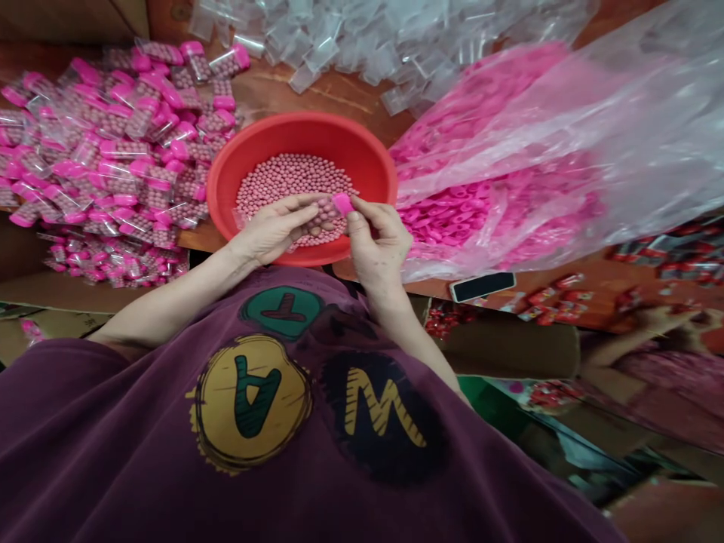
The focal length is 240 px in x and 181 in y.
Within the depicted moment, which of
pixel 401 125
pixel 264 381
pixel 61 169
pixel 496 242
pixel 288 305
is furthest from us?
pixel 496 242

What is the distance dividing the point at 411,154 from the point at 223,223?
380 millimetres

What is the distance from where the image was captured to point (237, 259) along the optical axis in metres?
0.25

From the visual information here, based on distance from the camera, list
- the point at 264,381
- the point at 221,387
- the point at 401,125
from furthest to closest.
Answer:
the point at 401,125 → the point at 264,381 → the point at 221,387

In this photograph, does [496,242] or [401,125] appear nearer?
[401,125]

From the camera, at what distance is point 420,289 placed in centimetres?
74.7

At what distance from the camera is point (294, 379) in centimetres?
16.8

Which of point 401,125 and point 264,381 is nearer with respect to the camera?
point 264,381

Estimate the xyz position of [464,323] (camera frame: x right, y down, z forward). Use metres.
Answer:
(0.421, 0.307, 1.332)

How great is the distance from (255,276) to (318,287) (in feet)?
0.38

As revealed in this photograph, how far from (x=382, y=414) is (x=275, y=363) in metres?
0.08

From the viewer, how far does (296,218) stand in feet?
0.88

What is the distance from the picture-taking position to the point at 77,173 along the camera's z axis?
24.8 cm

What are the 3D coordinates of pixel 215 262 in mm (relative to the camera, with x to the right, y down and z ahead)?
(-166, -14, 241)

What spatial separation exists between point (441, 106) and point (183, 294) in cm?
60.6

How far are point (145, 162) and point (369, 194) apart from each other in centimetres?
40.5

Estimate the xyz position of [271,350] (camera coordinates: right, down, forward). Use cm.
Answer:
(-6.5, 7.8, 16.7)

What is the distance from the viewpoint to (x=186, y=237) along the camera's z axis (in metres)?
0.42

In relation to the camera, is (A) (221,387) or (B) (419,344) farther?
(B) (419,344)

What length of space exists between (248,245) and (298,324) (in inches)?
5.05

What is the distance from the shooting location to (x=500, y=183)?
22.82 inches

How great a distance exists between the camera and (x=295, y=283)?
27.6cm

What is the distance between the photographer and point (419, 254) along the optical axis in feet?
2.16
